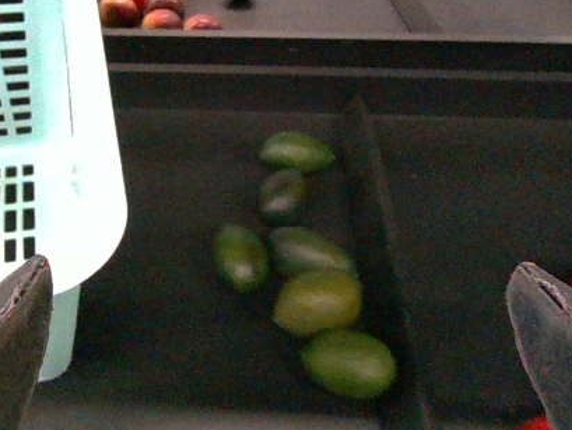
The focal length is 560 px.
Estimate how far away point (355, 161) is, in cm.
69.5
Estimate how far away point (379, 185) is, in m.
0.607
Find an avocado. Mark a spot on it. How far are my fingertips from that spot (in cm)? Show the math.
Where the fingertips would meet: pixel (277, 280), depth ~ 10.0 cm
Avocado: pixel (348, 363), depth ~ 46.8 cm
Forward = object depth - fingertip depth = 46.8 - 10.0 = 36.8 cm
Right of the fingertips ~ 8.9 cm
Down from the fingertips ~ 15.3 cm
Distance = sqrt(forward**2 + right**2 + down**2) = sqrt(36.8**2 + 8.9**2 + 15.3**2) = 40.8 cm
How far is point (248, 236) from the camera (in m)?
0.582
